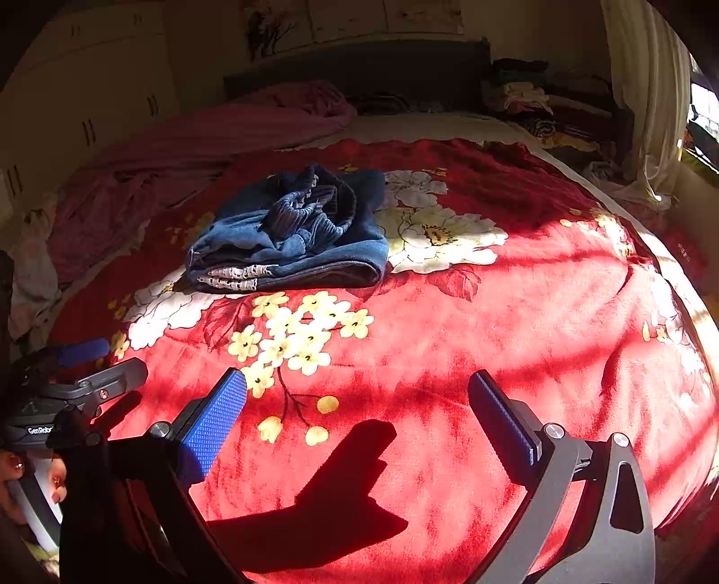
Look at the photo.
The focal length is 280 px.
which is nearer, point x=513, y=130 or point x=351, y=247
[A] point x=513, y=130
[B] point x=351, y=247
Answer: B
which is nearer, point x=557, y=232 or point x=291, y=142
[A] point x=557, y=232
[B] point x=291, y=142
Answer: A
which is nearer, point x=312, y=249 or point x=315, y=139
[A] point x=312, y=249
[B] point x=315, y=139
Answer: A
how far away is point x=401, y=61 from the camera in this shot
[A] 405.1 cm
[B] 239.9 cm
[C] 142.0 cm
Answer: C
